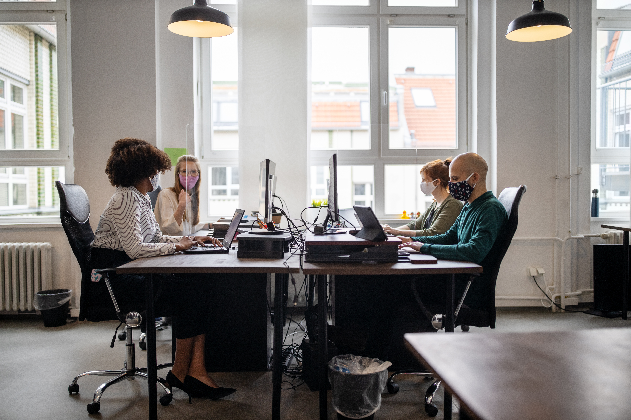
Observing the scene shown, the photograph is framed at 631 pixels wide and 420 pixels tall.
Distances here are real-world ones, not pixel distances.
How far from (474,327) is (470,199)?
1.62 metres

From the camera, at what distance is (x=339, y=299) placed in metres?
2.61

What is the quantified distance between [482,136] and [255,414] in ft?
10.4

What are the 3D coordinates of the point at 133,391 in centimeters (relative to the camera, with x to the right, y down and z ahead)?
(-101, 101, 226)

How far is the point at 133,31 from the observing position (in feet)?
11.8

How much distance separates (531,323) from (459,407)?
2.45 meters

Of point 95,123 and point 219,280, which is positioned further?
point 95,123

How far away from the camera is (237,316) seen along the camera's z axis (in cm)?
248

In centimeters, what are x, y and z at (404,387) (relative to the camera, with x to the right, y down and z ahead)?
(50, 100, 229)

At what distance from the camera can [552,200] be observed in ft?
12.3

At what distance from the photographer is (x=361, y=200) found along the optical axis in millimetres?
4039

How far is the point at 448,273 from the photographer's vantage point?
71.2 inches

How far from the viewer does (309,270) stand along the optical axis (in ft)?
5.62

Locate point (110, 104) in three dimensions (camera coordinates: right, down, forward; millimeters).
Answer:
(-1818, -932, 3607)

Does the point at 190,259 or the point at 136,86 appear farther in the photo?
the point at 136,86

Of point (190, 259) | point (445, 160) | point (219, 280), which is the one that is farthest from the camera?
point (445, 160)

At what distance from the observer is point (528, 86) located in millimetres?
3707

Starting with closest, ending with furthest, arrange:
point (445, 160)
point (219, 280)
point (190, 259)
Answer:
point (190, 259)
point (219, 280)
point (445, 160)

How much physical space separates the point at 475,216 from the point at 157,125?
2.82 meters

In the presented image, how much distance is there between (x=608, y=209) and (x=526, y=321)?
1551 mm

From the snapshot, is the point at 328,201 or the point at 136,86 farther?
the point at 136,86

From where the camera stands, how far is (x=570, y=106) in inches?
146

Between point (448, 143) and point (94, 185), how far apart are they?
3.33m
